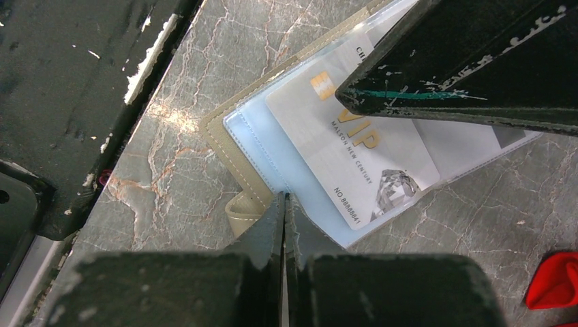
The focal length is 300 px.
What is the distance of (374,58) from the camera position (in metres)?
0.099

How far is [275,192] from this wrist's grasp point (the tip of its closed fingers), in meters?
0.006

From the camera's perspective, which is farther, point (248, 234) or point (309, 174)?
point (309, 174)

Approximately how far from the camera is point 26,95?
0.129 meters

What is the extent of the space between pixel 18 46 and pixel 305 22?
0.126 m

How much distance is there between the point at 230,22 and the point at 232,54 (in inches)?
0.56

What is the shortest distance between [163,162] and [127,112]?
0.094ft

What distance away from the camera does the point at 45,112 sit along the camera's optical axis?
0.132 metres

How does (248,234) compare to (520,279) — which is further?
(520,279)

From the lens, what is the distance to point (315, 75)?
136 millimetres

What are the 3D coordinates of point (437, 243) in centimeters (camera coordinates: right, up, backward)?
(9.2, -4.8, -17.9)

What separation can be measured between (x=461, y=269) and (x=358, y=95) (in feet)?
0.281

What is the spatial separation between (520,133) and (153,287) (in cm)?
18.4

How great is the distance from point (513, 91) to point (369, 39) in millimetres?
67

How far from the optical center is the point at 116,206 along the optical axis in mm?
146

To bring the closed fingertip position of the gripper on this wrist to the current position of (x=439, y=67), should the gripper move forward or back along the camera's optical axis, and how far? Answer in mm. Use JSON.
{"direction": "back", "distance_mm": 60}

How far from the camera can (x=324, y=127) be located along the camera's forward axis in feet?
0.466

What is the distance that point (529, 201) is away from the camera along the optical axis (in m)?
0.183

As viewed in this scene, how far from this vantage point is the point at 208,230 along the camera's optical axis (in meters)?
0.156

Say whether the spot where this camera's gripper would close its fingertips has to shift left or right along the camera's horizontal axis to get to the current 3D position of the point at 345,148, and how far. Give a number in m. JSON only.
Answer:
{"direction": "right", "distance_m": 0.030}

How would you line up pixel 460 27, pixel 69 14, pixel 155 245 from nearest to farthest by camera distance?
pixel 460 27 → pixel 69 14 → pixel 155 245

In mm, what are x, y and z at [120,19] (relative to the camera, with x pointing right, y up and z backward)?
(-74, 64, -129)

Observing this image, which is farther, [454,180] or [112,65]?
[454,180]

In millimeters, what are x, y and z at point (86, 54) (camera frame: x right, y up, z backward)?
(-90, 49, -130)

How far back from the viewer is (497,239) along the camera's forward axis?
0.185m

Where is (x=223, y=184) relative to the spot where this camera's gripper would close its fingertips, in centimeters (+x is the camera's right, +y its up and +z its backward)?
(-3.1, 0.6, -0.3)

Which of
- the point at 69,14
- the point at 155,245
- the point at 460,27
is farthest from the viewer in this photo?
the point at 155,245
